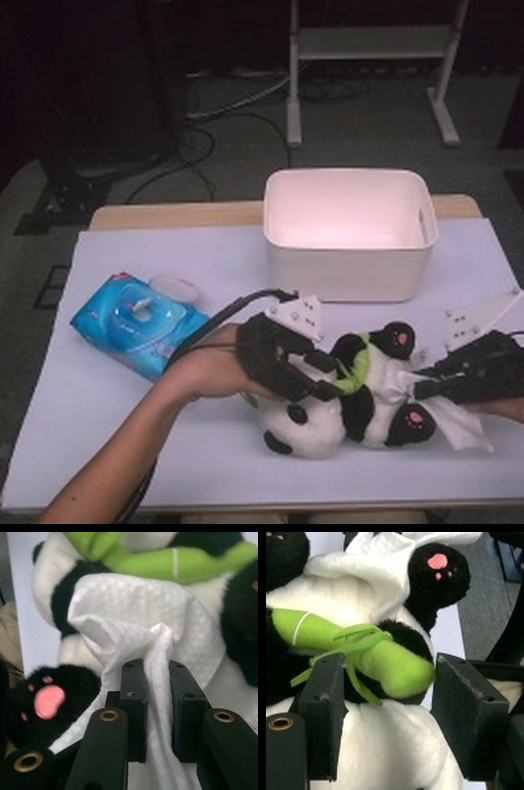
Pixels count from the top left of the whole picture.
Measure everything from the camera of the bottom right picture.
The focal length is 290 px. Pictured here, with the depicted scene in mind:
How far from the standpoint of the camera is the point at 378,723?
0.411ft

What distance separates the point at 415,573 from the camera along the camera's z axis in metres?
0.175

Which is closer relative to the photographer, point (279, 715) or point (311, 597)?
point (279, 715)

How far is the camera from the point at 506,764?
2.93 inches

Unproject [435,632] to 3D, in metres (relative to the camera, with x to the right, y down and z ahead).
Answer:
(0.039, -0.028, 0.291)

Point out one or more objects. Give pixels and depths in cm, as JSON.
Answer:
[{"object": "green bamboo stick", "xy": [349, 640], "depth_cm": 13.5}]

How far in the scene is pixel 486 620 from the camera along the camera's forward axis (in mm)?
1201

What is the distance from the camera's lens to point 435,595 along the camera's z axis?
0.177 meters

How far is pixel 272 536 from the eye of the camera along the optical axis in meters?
0.139

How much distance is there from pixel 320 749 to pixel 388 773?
0.178ft

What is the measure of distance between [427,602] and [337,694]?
117 mm

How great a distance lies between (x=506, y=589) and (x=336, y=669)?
135.0cm

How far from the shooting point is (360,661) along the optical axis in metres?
0.128

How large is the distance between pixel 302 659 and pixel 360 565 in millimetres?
58

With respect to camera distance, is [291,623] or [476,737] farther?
[291,623]

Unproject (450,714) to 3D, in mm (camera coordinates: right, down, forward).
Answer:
(17, 17, 92)

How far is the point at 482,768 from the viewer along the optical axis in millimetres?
81

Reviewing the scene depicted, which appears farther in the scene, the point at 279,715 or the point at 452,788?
the point at 452,788
